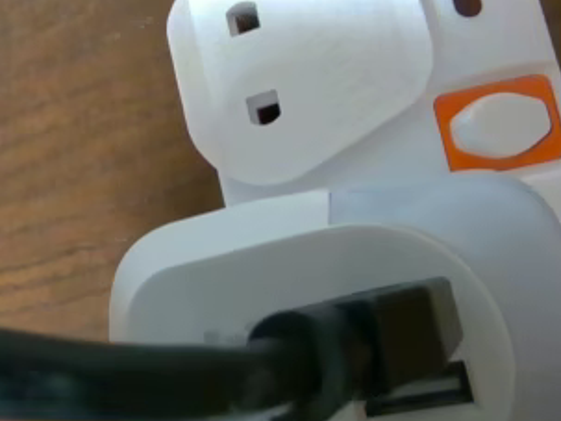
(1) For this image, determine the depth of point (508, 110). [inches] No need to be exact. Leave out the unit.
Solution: 4
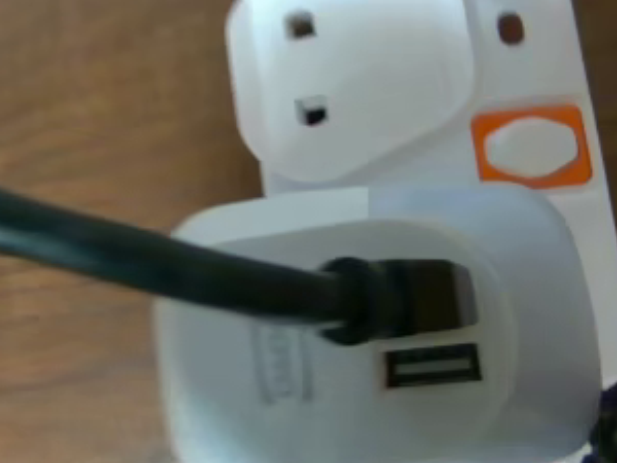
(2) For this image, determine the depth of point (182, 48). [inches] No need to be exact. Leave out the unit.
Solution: 7
